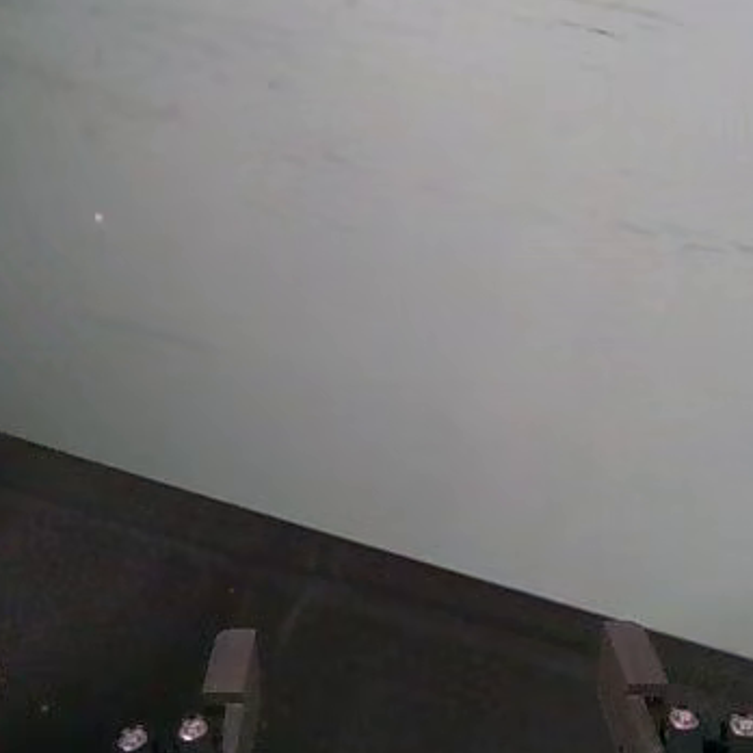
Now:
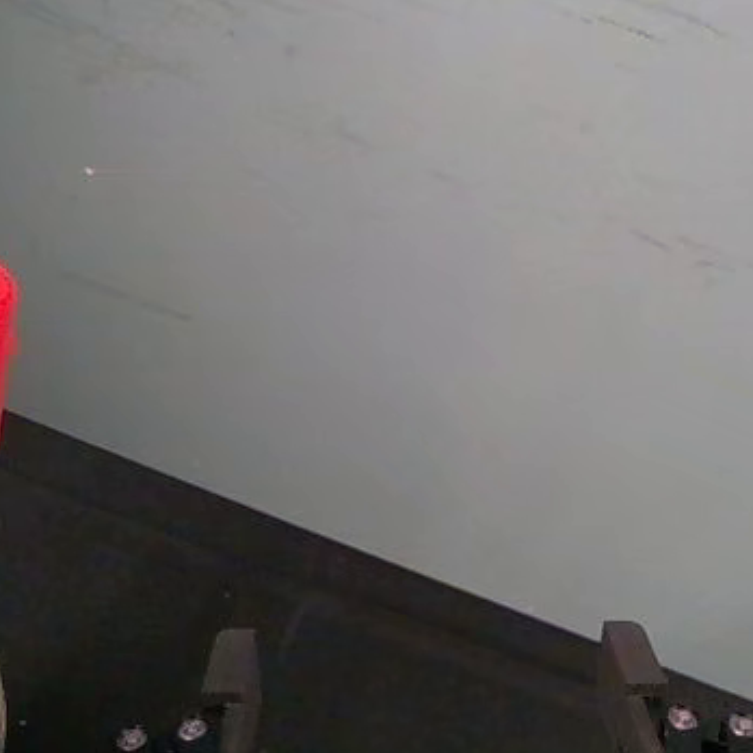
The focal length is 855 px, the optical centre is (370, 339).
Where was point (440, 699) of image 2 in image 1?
[437, 673]
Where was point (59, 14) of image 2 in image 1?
[58, 73]
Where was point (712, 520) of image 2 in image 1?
[730, 499]
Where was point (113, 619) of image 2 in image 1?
[128, 619]
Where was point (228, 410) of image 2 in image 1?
[249, 432]
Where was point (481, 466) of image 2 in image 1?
[497, 465]
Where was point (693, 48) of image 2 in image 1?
[656, 42]
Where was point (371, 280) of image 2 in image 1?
[372, 295]
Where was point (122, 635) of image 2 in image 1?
[136, 632]
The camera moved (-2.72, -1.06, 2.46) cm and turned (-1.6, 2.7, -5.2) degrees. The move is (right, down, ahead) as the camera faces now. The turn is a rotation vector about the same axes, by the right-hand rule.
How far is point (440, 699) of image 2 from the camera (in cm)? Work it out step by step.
In image 1: (437, 673)
Lens distortion: small
Without the rotation = (437, 673) rotated by (1.6, -2.7, 5.2) degrees = (367, 648)
Shift in x = 367 - 440 = -73 px
Pixels from centre = 367 - 370 = -3 px
Depth = (focal length * move right - pixels from centre * move ahead) / shift = (855 * (-2.72) - (-3) * 2.46) / (-73) = (-2325.6 - (-7.38)) / (-73) = -2318.22 / (-73) = 31.8 cm
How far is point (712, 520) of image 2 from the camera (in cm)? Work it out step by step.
In image 1: (730, 499)
Lens distortion: small
Without the rotation = (730, 499) rotated by (1.6, -2.7, 5.2) degrees = (667, 501)
Shift in x = 667 - 712 = -45 px
Pixels from centre = 667 - 370 = 297 px
Depth = (focal length * move right - pixels from centre * move ahead) / shift = (855 * (-2.72) - 297 * 2.46) / (-45) = (-2325.6 - 730.62) / (-45) = -3056.22 / (-45) = 67.9 cm
